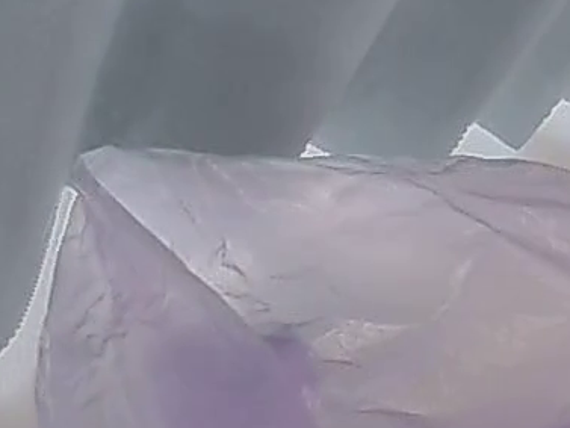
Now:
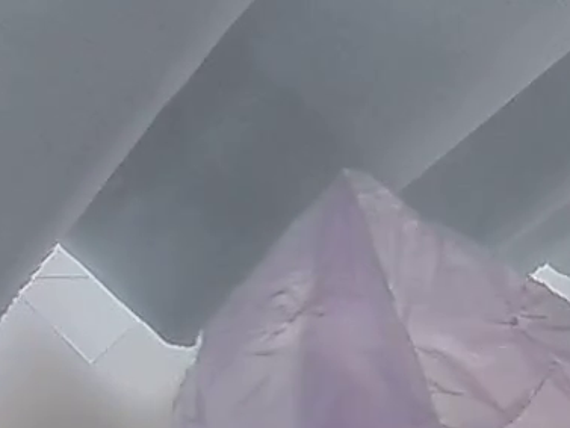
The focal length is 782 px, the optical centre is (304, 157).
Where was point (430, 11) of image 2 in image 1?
out of view
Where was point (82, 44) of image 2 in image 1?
out of view
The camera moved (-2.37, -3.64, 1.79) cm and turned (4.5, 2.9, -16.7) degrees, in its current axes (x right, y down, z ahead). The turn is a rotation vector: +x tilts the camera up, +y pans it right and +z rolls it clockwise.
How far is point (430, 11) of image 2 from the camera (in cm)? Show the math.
In image 1: out of view, so can't triangulate
Depth by eye ≈ 34.6 cm
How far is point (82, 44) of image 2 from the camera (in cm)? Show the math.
In image 1: out of view, so can't triangulate
Depth by eye ≈ 25.7 cm
